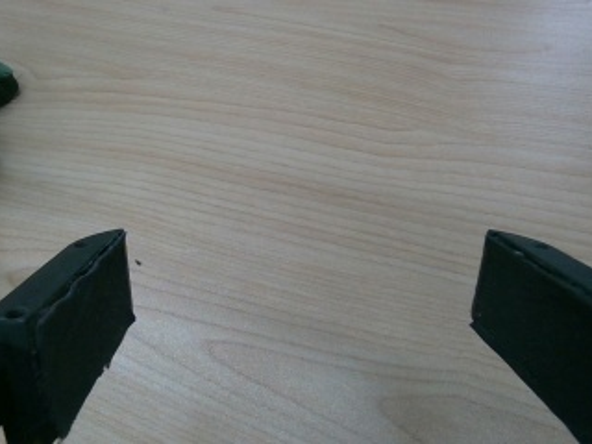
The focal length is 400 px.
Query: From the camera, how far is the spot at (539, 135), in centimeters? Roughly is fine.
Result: Around 19 cm.
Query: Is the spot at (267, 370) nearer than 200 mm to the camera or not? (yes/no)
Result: Yes.
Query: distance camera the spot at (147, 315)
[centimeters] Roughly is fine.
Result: Around 14 cm.
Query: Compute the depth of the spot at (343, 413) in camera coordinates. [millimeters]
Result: Around 121 mm.
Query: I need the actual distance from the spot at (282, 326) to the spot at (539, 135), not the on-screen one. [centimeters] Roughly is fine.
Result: Around 15 cm.
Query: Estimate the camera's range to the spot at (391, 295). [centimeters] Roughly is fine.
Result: Around 14 cm.
